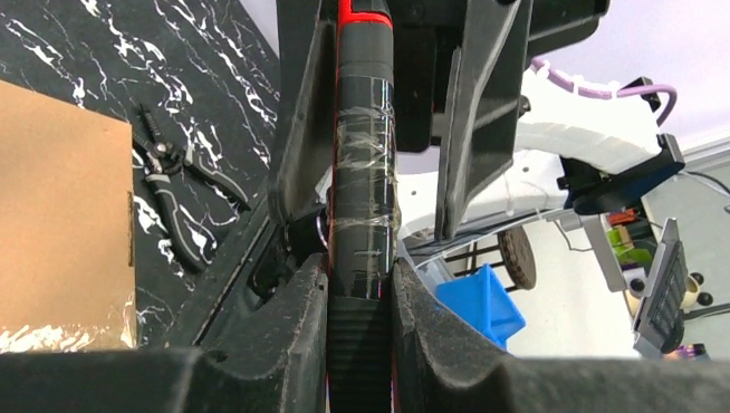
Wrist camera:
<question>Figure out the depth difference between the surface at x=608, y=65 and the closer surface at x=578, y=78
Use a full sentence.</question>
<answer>The offset in depth of the surface at x=608, y=65 relative to the surface at x=578, y=78 is 29.4 cm.</answer>
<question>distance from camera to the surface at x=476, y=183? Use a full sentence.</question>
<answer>From the viewpoint of this photo, the surface at x=476, y=183 is 16.5 cm away.</answer>
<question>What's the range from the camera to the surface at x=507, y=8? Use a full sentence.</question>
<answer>The distance from the camera to the surface at x=507, y=8 is 15.1 cm.</answer>
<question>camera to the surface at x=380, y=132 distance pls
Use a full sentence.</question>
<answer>The estimated depth of the surface at x=380, y=132 from the camera is 13.2 cm.</answer>
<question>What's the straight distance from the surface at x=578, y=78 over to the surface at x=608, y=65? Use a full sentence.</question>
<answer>The real-world distance between the surface at x=578, y=78 and the surface at x=608, y=65 is approximately 35.6 cm.</answer>
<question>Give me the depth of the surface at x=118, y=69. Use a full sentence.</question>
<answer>Measured from the camera, the surface at x=118, y=69 is 47.7 cm away.</answer>
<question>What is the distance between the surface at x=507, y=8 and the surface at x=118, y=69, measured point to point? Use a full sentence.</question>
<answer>The surface at x=507, y=8 and the surface at x=118, y=69 sit about 44.2 cm from each other.</answer>
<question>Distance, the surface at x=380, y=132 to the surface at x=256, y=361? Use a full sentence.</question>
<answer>From the surface at x=380, y=132 to the surface at x=256, y=361 it is 7.8 cm.</answer>
